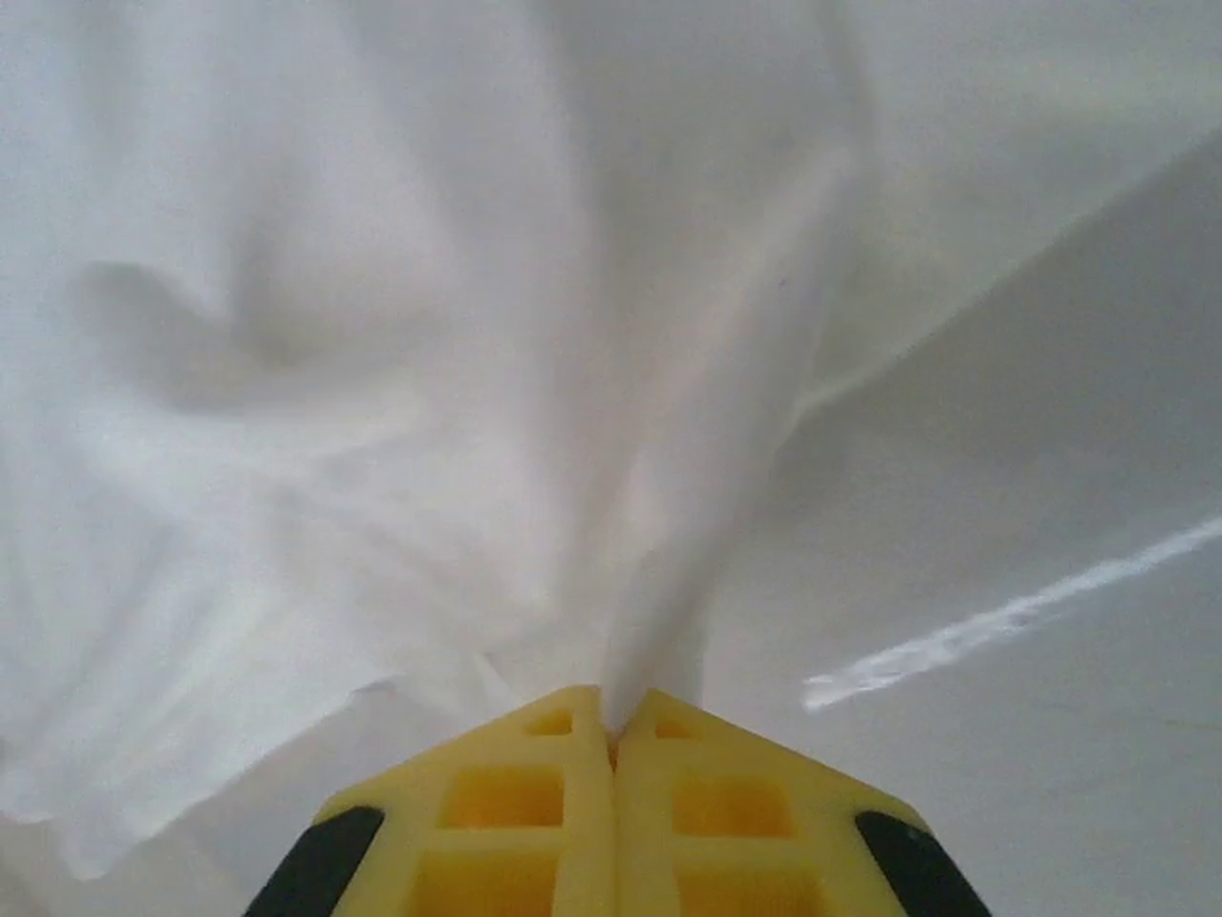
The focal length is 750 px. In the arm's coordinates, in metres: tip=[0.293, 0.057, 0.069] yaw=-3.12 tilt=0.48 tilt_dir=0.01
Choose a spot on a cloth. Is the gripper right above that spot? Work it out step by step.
Cloth: pixel (716, 497)
Spot straight below the gripper: (756, 524)
Error right in the image ≈ -0.007 m
Error up in the image ≈ 0.004 m
Image right, in the arm's axes = (cos(yaw), sin(yaw)) = (cos(-3.12), sin(-3.12)) = (-1.000, -0.022)
Image up, in the arm's axes = (-sin(yaw), cos(yaw)) = (0.022, -1.000)
Move = error right · image right + error up · image up = -0.007 · (-1.000, -0.022) + 0.004 · (0.022, -1.000) = (0.007, -0.004) m
Target = tip + move = (0.293, 0.057) + (0.007, -0.004) = (0.300, 0.053) m
Distance to move = √(0.007² + (-0.004)²) = 0.008 m
Lined up (within 0.02 m)? 0.008 < 0.02, so yes
